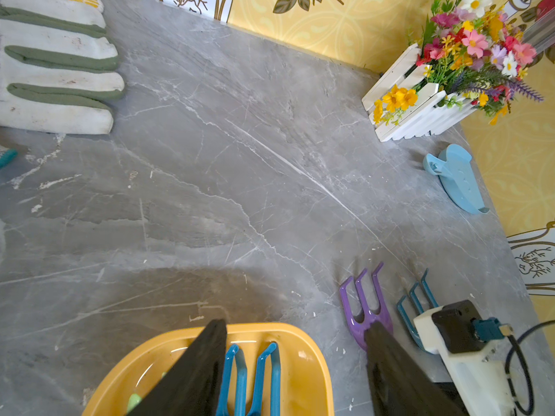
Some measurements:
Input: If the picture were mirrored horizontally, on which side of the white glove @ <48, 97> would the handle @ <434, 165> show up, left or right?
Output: left
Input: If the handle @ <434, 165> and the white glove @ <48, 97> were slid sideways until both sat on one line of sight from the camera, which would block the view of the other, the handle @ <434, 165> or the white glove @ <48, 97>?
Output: the white glove
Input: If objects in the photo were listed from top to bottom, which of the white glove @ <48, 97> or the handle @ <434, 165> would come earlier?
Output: the white glove
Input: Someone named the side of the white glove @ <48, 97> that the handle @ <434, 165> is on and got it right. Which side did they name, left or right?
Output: right
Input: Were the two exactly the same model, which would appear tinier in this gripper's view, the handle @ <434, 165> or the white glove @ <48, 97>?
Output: the handle
